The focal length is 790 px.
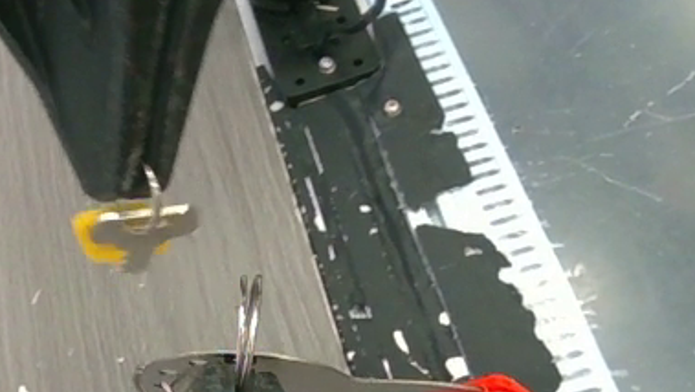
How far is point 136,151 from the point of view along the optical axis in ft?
0.507

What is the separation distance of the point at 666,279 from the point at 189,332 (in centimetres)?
26.6

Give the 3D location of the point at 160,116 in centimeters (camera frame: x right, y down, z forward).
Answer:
(-3.7, -1.5, 15.3)

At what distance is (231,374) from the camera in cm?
13.6

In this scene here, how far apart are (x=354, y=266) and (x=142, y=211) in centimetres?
30.8

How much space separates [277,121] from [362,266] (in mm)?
122

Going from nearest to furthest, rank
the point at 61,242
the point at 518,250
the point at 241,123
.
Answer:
the point at 518,250 → the point at 61,242 → the point at 241,123

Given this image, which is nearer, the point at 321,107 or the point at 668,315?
the point at 668,315

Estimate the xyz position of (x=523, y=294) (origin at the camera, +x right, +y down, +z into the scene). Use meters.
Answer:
(0.096, 0.055, 0.449)

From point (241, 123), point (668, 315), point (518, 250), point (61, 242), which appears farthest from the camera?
point (241, 123)

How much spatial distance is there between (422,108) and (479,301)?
0.138 meters

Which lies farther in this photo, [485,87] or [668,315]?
[485,87]

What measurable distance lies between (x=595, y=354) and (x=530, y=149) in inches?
5.23

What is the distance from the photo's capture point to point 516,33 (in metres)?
0.547

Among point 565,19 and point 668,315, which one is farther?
point 565,19

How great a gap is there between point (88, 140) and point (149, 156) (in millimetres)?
13

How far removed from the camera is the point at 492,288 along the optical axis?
0.452m

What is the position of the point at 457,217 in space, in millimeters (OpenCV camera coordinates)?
(63, 14, 480)

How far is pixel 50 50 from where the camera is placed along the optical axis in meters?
0.156

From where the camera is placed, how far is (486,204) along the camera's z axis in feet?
1.582

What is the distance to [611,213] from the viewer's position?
47.1 cm

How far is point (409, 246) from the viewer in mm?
475

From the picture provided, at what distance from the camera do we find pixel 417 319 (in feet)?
1.474
